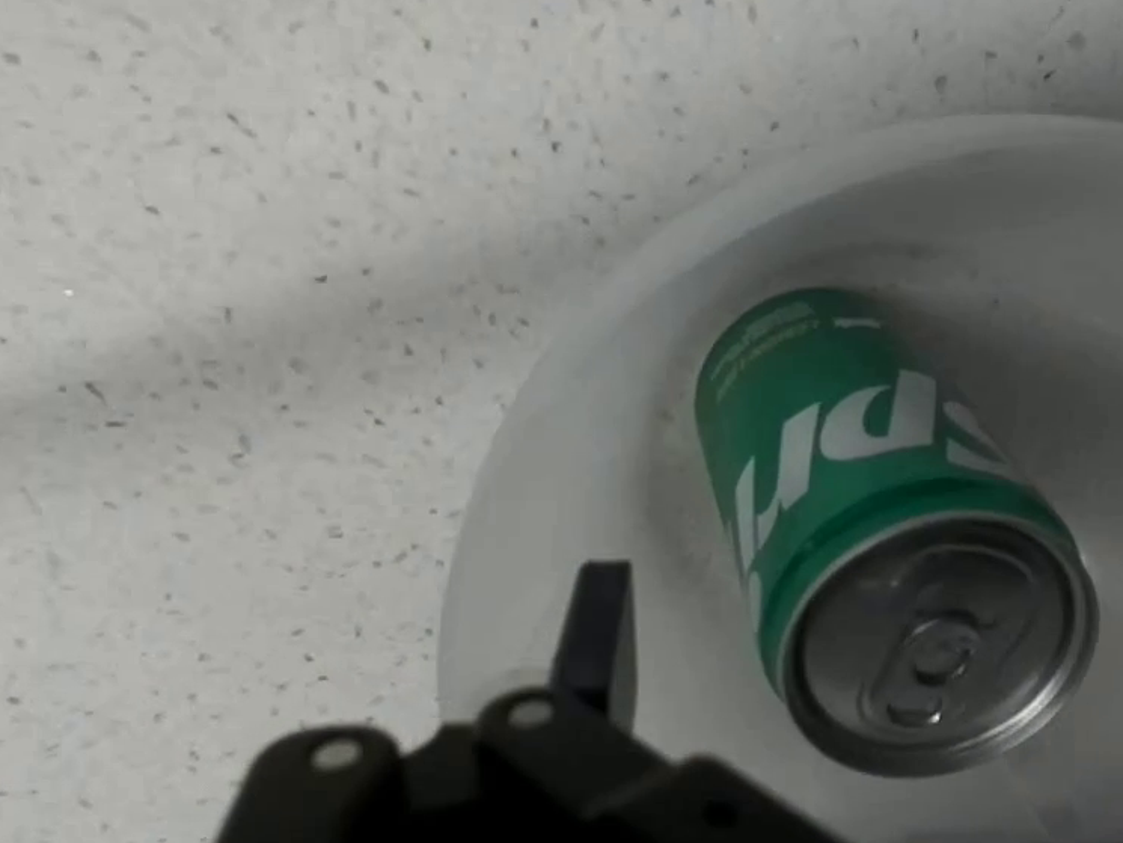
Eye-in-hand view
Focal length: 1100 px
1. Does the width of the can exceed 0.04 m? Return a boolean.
True
